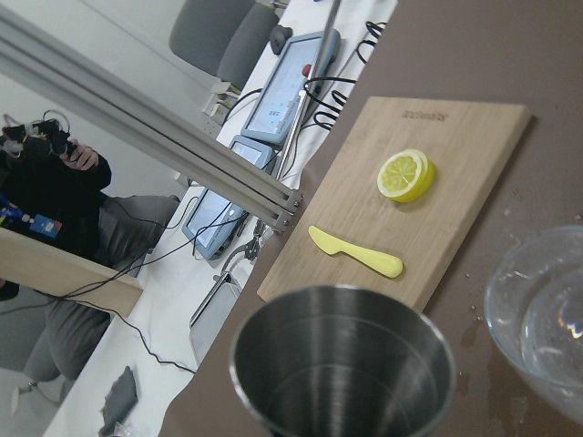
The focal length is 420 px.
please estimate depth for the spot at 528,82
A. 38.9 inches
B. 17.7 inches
B.
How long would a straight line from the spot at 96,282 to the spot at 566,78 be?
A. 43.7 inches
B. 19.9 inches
A.
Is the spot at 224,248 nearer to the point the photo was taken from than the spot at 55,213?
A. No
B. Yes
B.
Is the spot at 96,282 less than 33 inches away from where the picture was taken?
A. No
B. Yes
A.
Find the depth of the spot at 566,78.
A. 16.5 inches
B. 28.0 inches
A.
